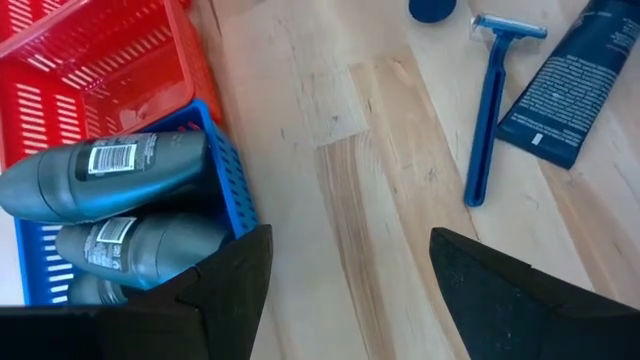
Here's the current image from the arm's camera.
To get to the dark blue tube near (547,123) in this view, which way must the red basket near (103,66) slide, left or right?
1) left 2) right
2)
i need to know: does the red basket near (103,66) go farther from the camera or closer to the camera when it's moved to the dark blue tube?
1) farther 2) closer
2)
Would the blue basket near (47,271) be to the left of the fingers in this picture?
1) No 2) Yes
2)
